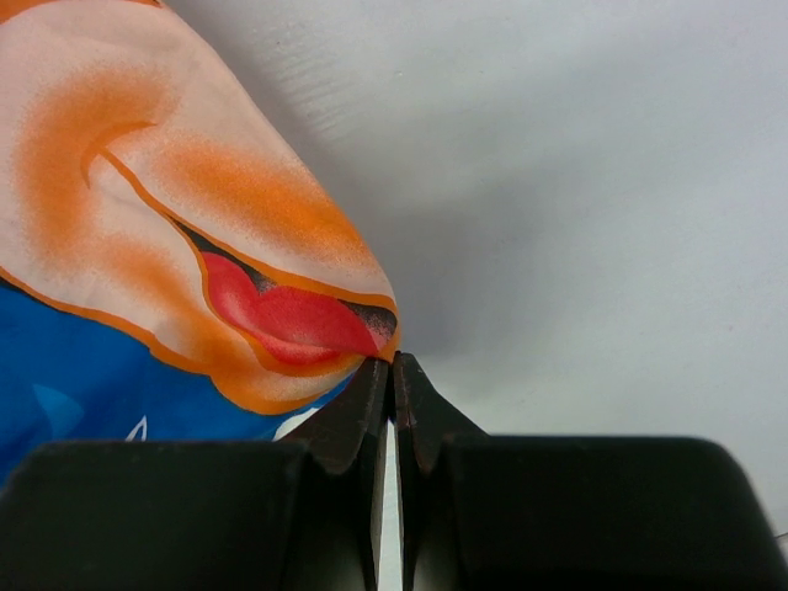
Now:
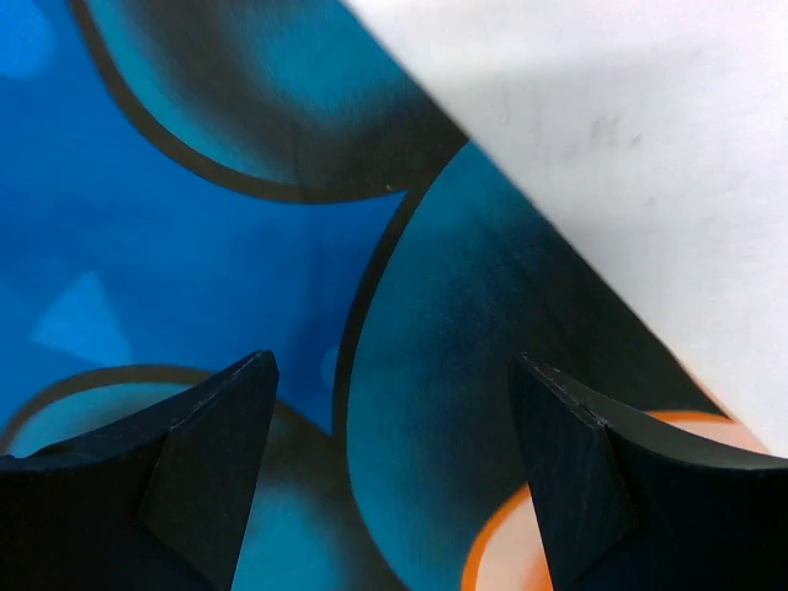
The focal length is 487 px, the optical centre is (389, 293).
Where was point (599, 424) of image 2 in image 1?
on the gripper
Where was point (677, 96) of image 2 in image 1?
out of view
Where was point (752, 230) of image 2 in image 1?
out of view
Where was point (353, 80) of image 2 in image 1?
out of view
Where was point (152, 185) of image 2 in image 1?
out of view
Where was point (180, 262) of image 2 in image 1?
out of view
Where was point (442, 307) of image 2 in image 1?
out of view
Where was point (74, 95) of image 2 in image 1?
out of view
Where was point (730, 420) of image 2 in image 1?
out of view
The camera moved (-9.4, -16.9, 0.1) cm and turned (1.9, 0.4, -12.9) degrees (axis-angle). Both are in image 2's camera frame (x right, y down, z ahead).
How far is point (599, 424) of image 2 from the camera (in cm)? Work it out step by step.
Match in image 1: it moves with the camera, so can't triangulate
Estimated depth ≈ 8.6 cm
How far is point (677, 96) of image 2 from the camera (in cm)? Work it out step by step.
Match in image 1: out of view, so can't triangulate
Estimated depth ≈ 14.7 cm
